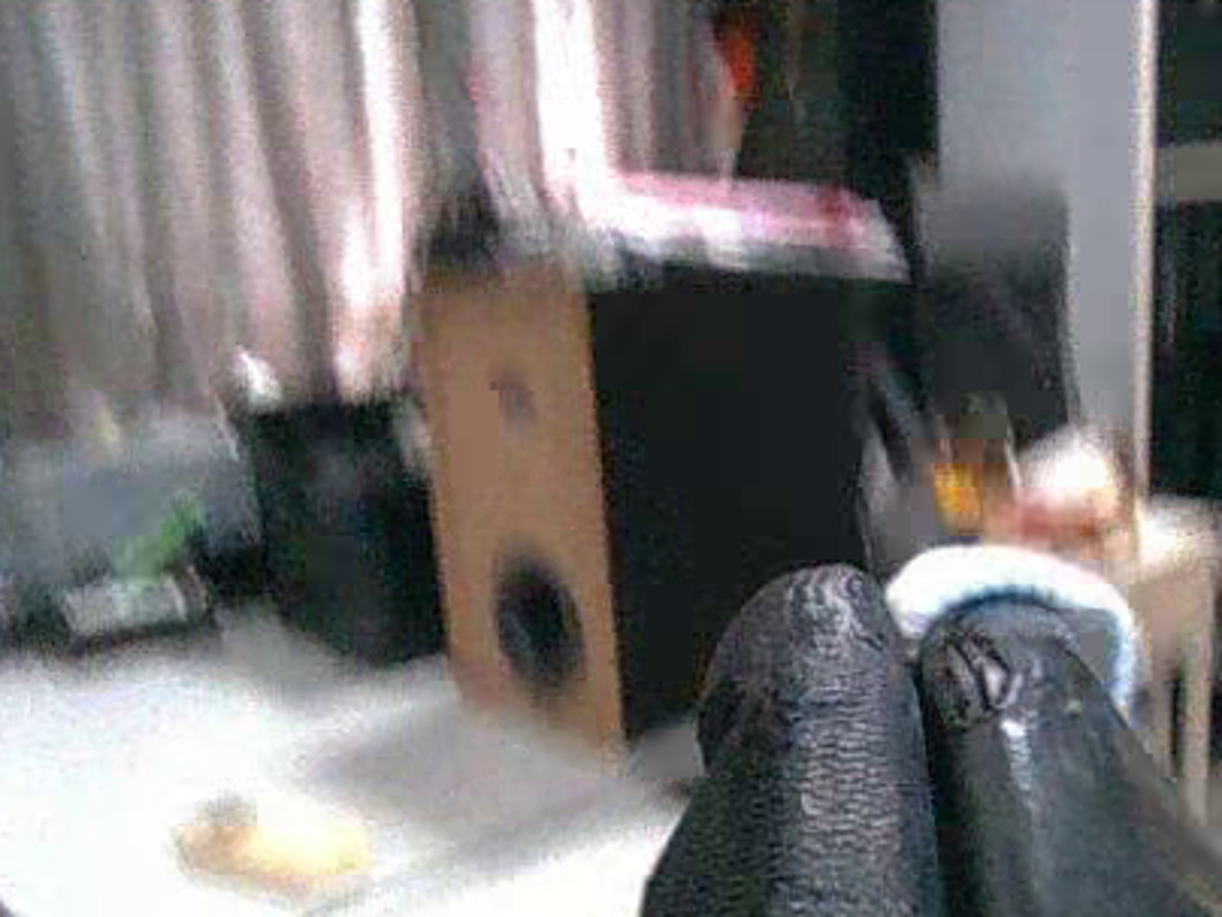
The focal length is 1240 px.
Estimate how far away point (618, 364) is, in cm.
83.0
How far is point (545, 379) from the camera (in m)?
0.845
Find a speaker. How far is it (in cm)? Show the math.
Location: (645, 428)
Edges: (624, 741), (650, 260)
Size in the image = √((650 - 624)² + (741 - 260)²) = 482 px
Real size ≈ 33.3 cm
Depth = focal length × real size / size in the image = 1240 × 33.3 / 482 = 85.7 cm
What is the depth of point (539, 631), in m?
0.914
